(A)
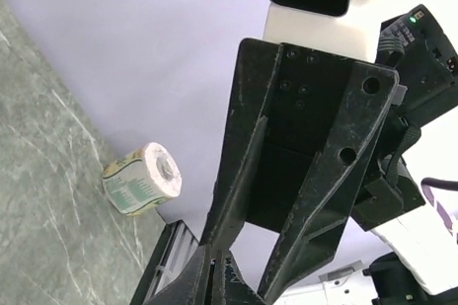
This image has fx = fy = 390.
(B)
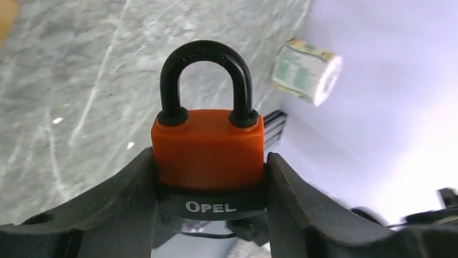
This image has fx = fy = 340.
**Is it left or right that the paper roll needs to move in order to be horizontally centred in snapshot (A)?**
Right.

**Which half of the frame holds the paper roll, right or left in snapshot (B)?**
Right.

